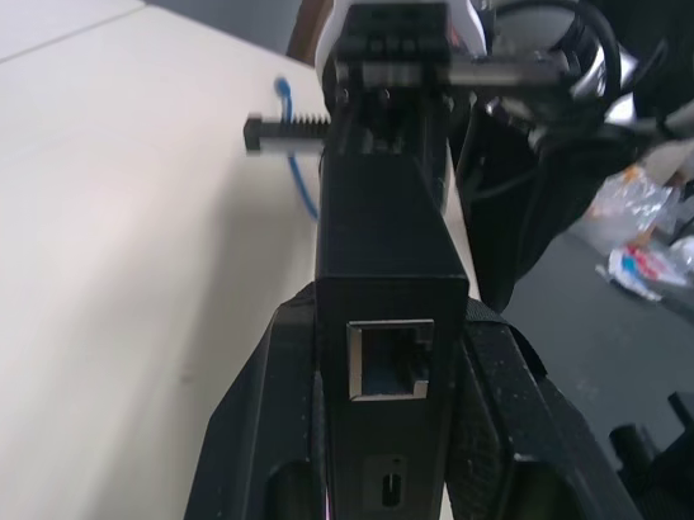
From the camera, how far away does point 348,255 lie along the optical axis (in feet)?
0.233

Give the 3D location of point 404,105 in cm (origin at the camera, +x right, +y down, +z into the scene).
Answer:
(1.9, -5.1, 16.6)

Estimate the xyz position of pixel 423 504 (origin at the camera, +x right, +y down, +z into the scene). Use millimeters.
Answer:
(13, 40, 82)

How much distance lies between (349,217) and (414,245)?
0.013m

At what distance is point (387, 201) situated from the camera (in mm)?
87

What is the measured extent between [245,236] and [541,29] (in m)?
0.198

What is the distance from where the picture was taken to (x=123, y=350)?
0.710 feet

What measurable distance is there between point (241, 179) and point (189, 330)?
0.468 ft

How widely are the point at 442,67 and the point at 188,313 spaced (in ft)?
0.535

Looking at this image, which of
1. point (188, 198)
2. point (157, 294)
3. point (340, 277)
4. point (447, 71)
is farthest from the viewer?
point (188, 198)

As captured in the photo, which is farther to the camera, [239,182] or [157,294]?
[239,182]

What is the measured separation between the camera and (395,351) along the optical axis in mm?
71

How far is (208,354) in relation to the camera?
23.1 centimetres

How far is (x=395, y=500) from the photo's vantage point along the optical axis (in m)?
0.082

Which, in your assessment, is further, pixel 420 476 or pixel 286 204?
pixel 286 204

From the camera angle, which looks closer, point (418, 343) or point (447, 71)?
point (418, 343)

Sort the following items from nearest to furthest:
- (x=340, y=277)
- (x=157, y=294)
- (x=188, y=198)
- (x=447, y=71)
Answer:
(x=340, y=277) < (x=447, y=71) < (x=157, y=294) < (x=188, y=198)

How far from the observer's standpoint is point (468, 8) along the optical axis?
167 mm

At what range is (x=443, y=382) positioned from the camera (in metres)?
0.073

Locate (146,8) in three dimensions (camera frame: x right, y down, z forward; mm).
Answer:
(-217, -274, 531)

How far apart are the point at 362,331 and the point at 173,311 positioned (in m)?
0.194

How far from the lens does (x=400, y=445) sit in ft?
0.252

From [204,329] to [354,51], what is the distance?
0.491ft
